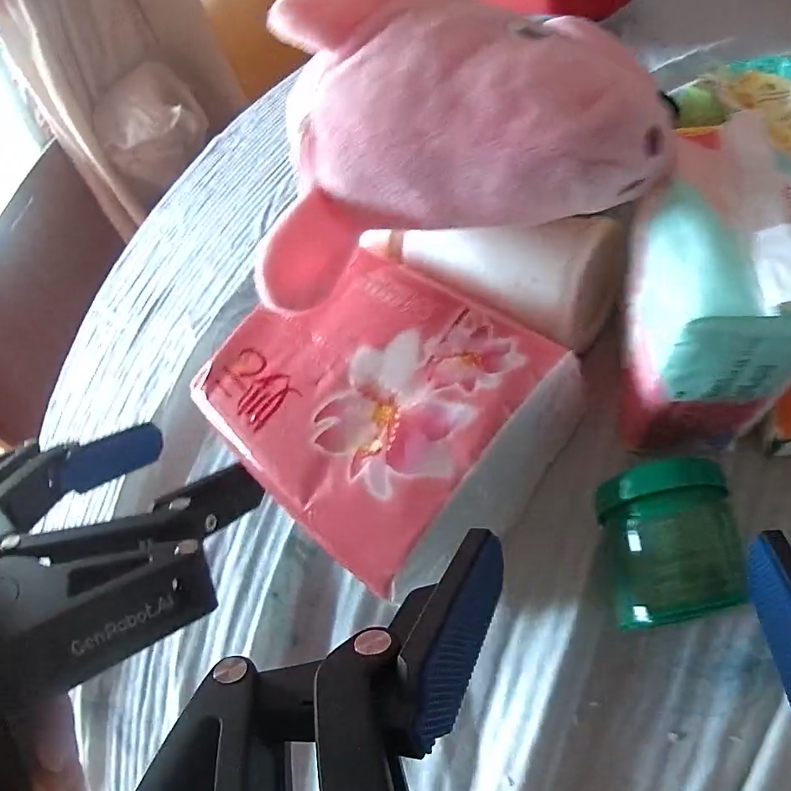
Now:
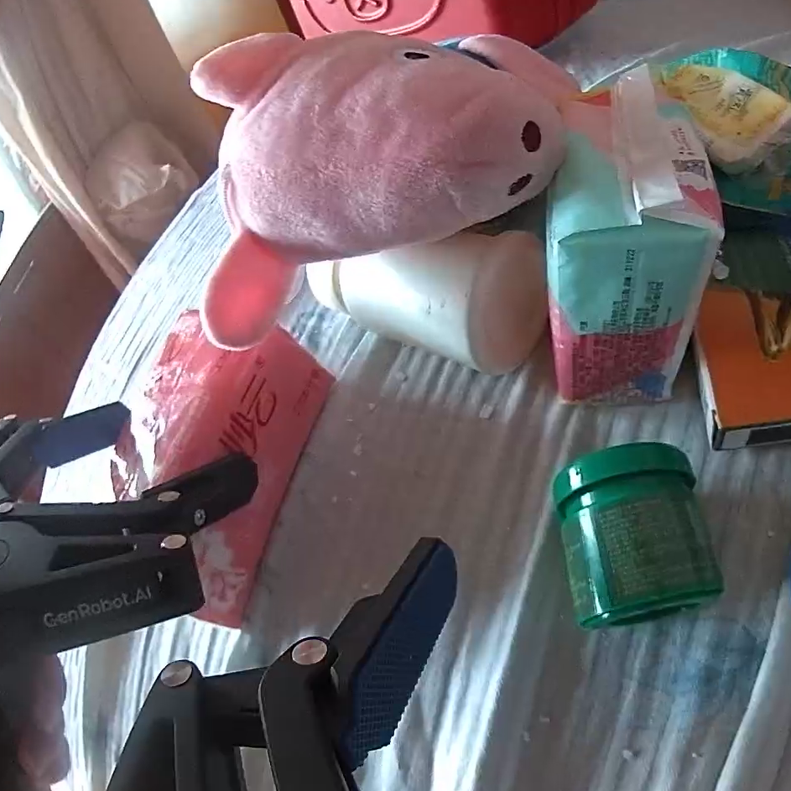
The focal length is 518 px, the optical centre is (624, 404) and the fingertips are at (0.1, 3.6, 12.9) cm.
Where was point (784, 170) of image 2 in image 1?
out of view
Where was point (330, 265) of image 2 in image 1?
[398, 231]
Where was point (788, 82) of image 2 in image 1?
out of view
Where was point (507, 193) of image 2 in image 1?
[617, 191]
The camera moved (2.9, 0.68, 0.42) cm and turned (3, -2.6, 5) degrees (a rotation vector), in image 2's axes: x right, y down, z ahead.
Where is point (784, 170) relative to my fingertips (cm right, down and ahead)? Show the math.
Same point in image 1: out of view, so can't triangulate
Depth ≈ 18.8 cm
Right of the camera ≈ 6.5 cm
Down from the camera ≈ -9.5 cm
From the fingertips = (right, down, depth) − fingertips = (6.5, -9.5, 18.8) − (0.1, 3.6, 12.9) = (6.4, -13.1, 5.9) cm
Between the fingers? no
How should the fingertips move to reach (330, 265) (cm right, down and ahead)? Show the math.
Same point in image 1: (398, 231)
Lens distortion: too large to triangulate
Depth ≈ 16.4 cm
Right of the camera ≈ -10.8 cm
Down from the camera ≈ -5.1 cm
From the fingertips = (right, down, depth) − fingertips = (-10.8, -5.1, 16.4) − (0.1, 3.6, 12.9) = (-10.9, -8.7, 3.5) cm
Between the fingers? no
